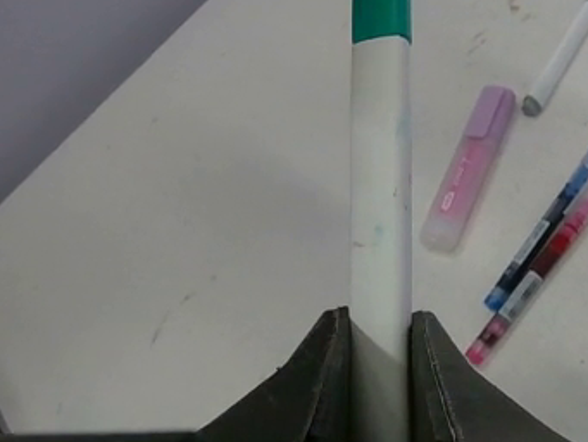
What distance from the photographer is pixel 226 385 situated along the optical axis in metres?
0.422

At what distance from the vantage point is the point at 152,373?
1.495 feet

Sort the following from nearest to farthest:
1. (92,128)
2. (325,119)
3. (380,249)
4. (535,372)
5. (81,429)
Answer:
1. (380,249)
2. (535,372)
3. (81,429)
4. (325,119)
5. (92,128)

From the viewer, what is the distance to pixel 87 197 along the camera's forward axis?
59.1 centimetres

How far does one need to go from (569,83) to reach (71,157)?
433 mm

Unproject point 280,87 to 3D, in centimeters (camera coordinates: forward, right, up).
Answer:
(54.9, -1.0, 10.7)

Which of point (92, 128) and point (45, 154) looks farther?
point (45, 154)

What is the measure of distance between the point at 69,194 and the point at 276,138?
0.201 metres

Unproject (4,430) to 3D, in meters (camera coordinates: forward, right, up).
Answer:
(0.495, -0.198, -0.145)

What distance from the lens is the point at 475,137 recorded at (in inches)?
16.20

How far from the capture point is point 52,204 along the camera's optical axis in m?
0.611

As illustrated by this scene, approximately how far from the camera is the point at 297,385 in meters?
0.101

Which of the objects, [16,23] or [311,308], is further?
[16,23]

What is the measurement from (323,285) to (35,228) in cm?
29.6

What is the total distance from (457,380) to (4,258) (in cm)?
56.6

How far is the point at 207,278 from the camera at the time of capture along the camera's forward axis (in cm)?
47.6

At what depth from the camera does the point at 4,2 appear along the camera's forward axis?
616 millimetres

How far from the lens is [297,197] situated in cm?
47.6

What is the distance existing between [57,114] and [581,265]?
0.523 meters

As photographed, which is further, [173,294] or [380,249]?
[173,294]

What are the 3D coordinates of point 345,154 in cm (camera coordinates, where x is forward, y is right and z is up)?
(47.5, 3.7, 4.6)

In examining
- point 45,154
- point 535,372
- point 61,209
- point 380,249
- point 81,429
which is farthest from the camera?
point 45,154

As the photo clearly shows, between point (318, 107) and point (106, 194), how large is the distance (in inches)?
7.65
